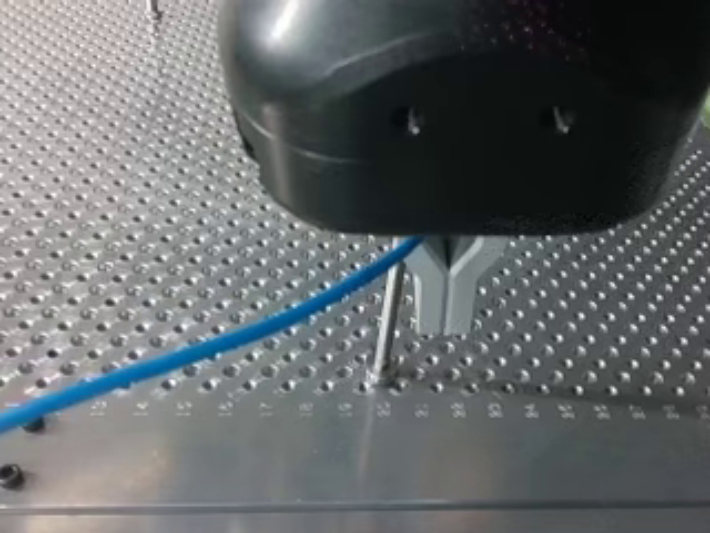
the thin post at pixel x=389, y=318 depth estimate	0.337 metres
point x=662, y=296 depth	0.438 metres
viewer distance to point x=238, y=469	0.314 metres
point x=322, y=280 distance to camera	0.420 metres
